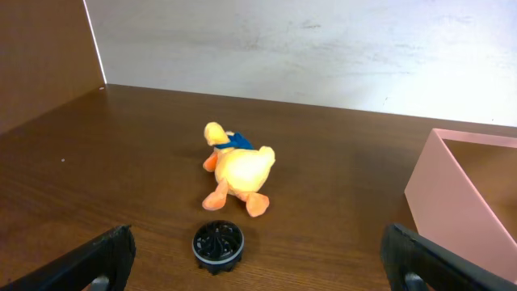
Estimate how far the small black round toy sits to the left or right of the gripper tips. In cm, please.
left: 4.0

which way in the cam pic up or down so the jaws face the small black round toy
down

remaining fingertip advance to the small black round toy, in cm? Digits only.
12.0

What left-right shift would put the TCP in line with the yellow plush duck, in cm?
left: 2.4

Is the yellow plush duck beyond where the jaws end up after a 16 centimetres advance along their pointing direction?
Yep.

